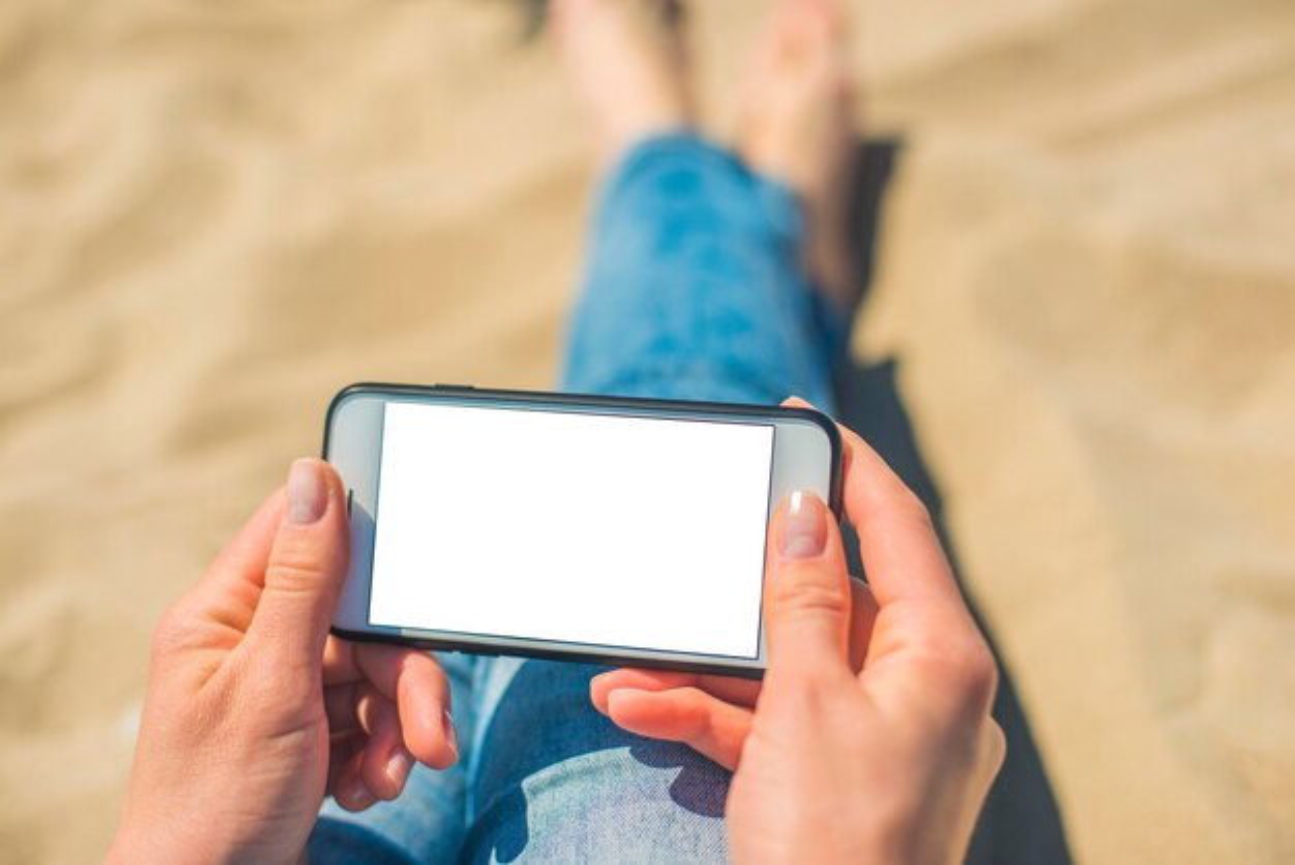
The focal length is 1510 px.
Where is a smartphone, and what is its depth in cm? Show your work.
Pixel: (567, 522)
Edges: (352, 518), (836, 510)
Size in the image = sqrt((836 - 352)^2 + (518 - 510)^2) = 484 px
Real size ≈ 12.9 cm
Depth = focal length * real size / size in the image = 1510 * 12.9 / 484 = 40.2 cm
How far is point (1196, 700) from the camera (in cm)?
45.1
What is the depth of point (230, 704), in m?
0.361
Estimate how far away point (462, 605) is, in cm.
40.7
